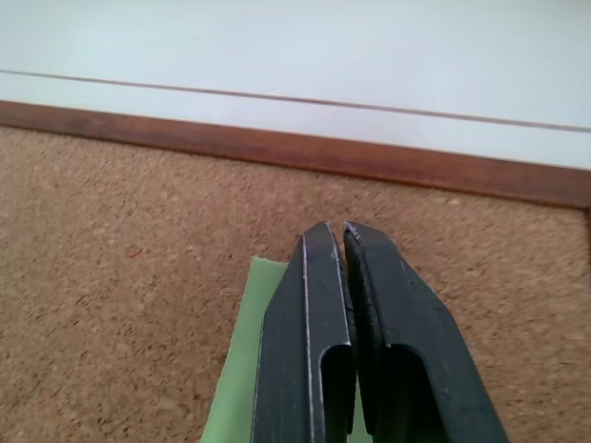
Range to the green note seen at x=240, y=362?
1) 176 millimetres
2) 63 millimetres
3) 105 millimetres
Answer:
3) 105 millimetres
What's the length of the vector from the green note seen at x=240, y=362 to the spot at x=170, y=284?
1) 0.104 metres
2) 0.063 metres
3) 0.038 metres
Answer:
3) 0.038 metres
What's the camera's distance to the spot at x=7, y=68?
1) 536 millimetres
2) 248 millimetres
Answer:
2) 248 millimetres
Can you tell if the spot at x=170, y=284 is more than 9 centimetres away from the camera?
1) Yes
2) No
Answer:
1) Yes
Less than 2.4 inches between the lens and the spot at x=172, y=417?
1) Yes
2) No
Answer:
2) No
